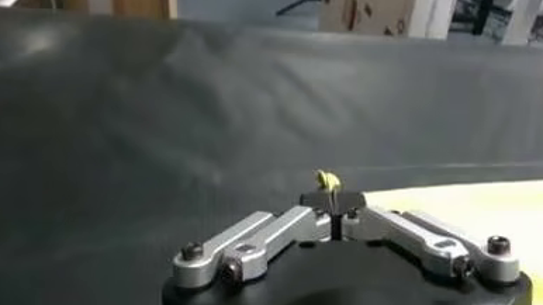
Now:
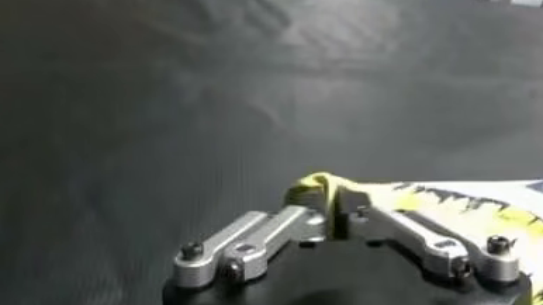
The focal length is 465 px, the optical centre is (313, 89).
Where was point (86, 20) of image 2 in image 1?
[39, 144]
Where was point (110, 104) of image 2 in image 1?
out of view
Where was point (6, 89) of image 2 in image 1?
out of view
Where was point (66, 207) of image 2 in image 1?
out of view
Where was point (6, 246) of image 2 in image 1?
out of view
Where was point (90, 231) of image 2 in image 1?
out of view
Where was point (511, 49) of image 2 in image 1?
out of view
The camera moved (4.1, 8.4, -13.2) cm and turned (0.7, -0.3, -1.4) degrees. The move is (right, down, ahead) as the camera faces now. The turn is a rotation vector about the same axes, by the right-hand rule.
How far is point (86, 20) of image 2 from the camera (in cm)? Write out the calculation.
Match in image 1: (39, 144)
Lens distortion: small
Without the rotation = (39, 144) rotated by (-0.7, 0.3, 1.4) degrees = (41, 143)
Parallax in y = 143 - 20 = 123 px
Pixels from centre = 143 - 89 = 54 px
Depth = (focal length * move down - pixels from centre * move ahead) / parallax = (465 * 8.4 - 54 * (-13.2)) / 123 = (3906 - (-712.8)) / 123 = 4618.8 / 123 = 37.6 cm
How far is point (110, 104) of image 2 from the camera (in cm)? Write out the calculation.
Match in image 1: out of view, so can't triangulate
Estimated depth: about 29.1 cm
